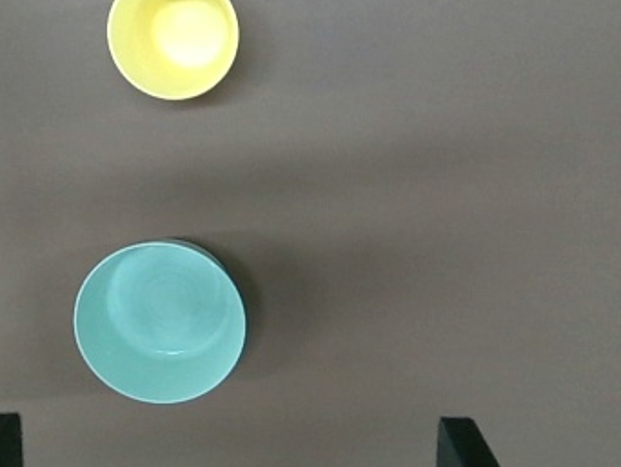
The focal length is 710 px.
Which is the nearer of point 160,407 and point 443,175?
point 443,175

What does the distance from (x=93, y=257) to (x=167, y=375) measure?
103mm

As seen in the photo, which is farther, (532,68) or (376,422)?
(376,422)

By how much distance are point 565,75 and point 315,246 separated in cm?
21.6

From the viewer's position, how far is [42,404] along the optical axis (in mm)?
561

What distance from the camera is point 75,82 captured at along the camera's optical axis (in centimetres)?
48.3

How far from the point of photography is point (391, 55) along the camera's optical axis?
0.49m

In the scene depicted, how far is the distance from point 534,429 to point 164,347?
29.6 cm

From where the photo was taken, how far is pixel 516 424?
575 millimetres

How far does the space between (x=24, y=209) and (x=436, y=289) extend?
0.31m

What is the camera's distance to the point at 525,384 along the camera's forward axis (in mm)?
565

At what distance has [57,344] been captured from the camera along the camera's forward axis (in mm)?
546

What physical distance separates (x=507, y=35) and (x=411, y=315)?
21.7cm

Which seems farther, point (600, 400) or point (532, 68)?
point (600, 400)

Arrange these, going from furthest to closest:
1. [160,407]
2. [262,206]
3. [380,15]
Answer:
1. [160,407]
2. [262,206]
3. [380,15]

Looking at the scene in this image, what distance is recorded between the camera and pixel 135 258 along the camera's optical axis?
515mm

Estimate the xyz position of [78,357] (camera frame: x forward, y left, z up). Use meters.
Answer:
(0.551, 0.181, -0.095)

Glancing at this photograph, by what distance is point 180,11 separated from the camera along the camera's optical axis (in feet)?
1.48

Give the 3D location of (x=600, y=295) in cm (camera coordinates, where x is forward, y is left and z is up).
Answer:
(54.5, -21.7, -4.5)

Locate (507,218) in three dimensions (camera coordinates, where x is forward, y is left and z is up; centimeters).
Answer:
(52.4, -14.4, 1.2)

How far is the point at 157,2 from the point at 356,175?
185 mm

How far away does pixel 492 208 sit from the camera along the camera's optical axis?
52.1 centimetres

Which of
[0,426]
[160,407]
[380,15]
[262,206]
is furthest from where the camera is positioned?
[160,407]
